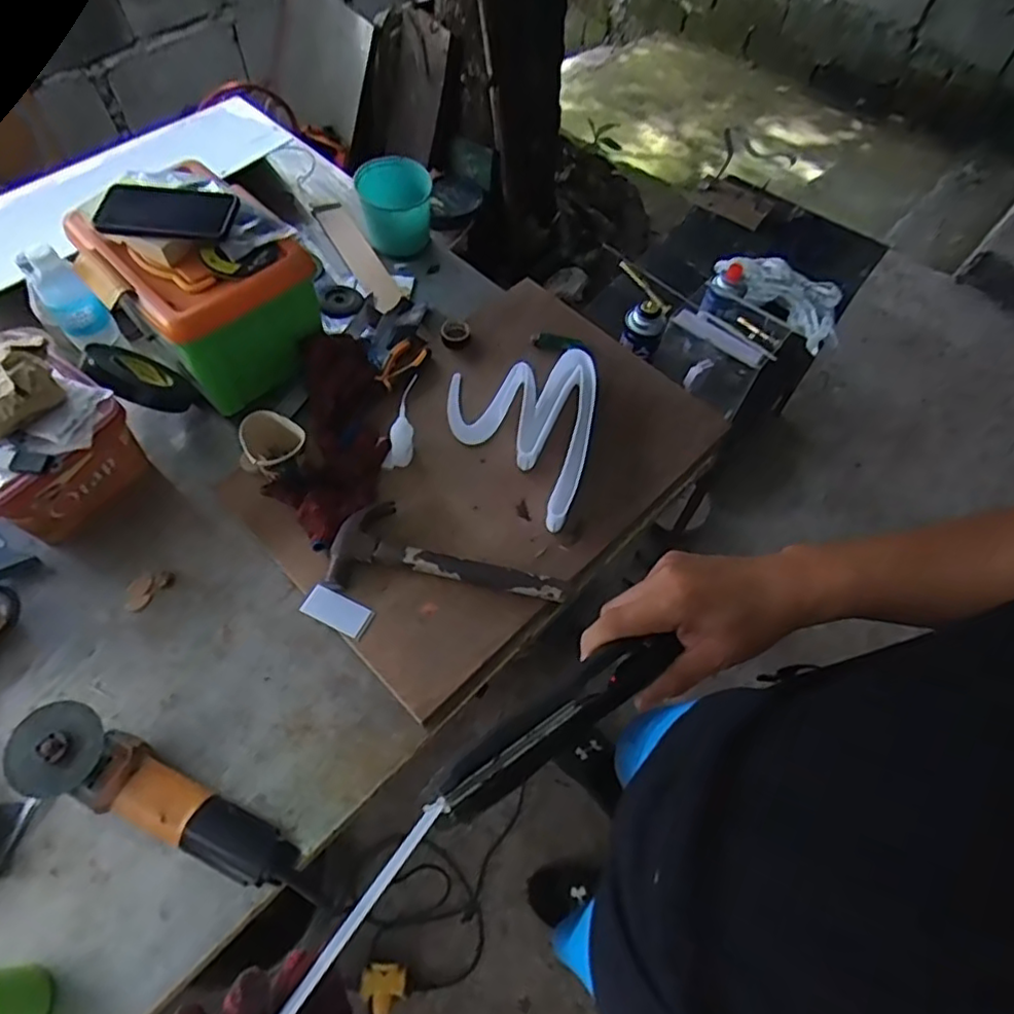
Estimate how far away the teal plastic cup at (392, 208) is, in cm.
107.5
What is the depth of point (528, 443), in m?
0.875
